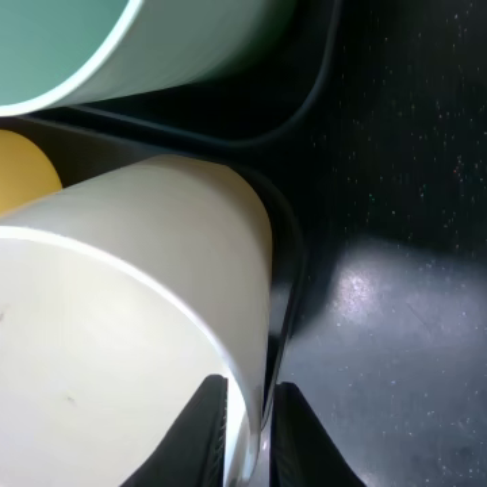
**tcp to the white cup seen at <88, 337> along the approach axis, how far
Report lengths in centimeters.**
3.2 cm

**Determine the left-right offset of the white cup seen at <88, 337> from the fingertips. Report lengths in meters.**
Left 0.048 m

